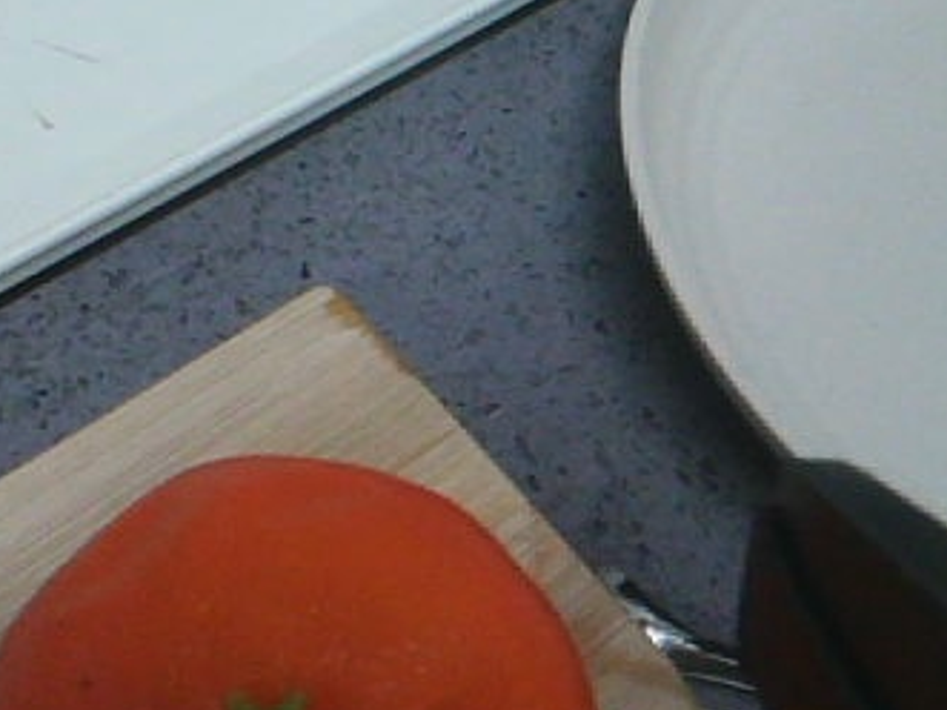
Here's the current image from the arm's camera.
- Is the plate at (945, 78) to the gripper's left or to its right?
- Right
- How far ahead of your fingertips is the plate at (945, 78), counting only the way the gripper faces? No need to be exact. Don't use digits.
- Seventeen centimetres
